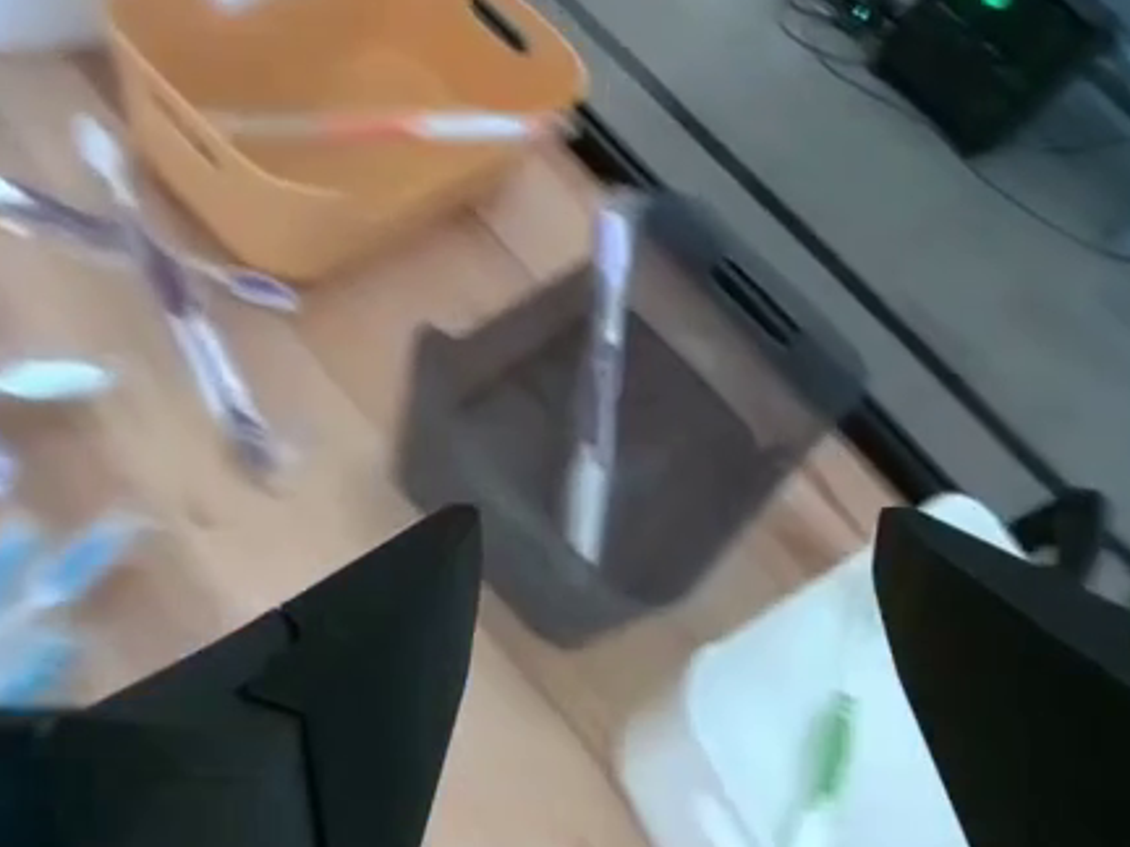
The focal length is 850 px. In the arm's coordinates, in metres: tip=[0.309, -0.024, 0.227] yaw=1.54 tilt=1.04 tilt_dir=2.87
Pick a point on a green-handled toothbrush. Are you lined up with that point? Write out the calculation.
Green-handled toothbrush: at (37, 380)
Going straight down, the gripper lands at: (363, 834)
Error right in the picture ≈ -0.144 m
Error up in the picture ≈ 0.137 m
Picture right, in the arm's axes = (cos(yaw), sin(yaw)) = (cos(1.54), sin(1.54)) = (0.031, 1.000)
Picture up, in the arm's axes = (-sin(yaw), cos(yaw)) = (-1.000, 0.031)
Move = error right × picture right + error up × picture up = -0.144 × (0.031, 1.000) + 0.137 × (-1.000, 0.031) = (-0.141, -0.140) m
New position = tip + move = (0.309, -0.024) + (-0.141, -0.140) = (0.168, -0.164) m
Distance to move = √((-0.141)² + (-0.140)²) = 0.199 m
Lined up (within 0.02 m)? 0.199 ≥ 0.02, so no
